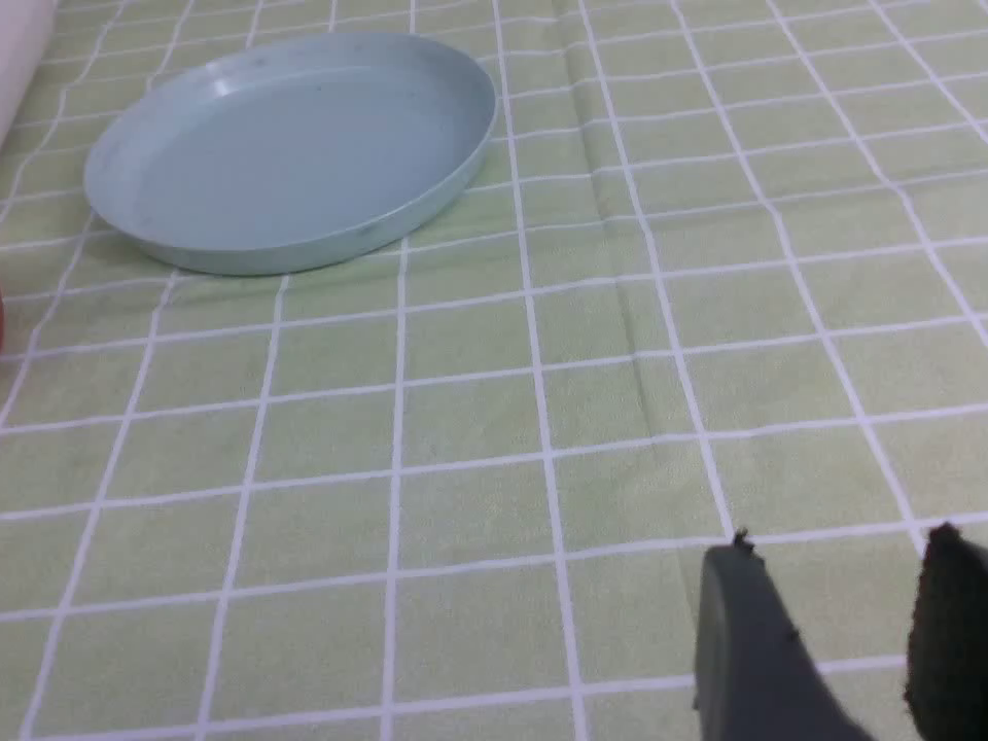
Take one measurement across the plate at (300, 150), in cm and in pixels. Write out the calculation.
True size ≈ 18.4 cm
Opposite edges: (90, 202), (497, 109)
Size in pixels = √((497 − 90)² + (202 − 109)²) = 417 px
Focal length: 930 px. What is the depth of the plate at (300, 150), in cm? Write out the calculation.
Distance from the camera = focal length × true size ÷ size in pixels = 930 × 18.4 ÷ 417 = 41.0 cm
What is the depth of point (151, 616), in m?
0.27
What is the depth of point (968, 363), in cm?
29.3
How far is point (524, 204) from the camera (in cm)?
39.1
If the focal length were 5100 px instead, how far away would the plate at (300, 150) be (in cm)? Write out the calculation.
Distance from the camera = focal length × true size ÷ size in pixels = 5100 × 18.4 ÷ 417 = 225.0 cm
